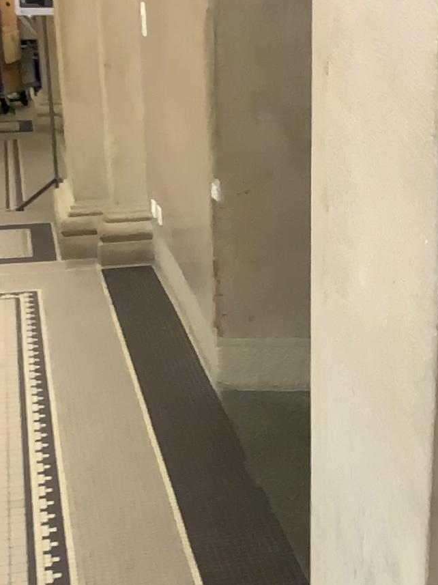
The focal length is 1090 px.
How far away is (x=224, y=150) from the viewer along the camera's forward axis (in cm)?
367

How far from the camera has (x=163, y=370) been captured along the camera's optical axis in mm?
4014

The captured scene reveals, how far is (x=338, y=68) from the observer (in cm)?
151

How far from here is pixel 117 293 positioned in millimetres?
4965

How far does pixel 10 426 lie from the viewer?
359 centimetres

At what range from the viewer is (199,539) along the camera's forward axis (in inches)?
113

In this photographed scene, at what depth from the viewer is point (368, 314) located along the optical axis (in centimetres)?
149

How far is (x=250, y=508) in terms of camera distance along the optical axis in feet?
9.97

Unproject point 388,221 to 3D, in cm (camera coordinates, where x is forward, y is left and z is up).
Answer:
(138, -21, 9)

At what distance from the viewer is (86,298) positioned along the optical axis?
490cm
